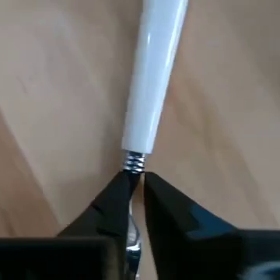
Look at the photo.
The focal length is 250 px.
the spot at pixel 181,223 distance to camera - 6.5 centimetres
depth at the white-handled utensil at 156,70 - 9.0 centimetres
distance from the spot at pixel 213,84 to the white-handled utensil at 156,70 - 2.6 centimetres
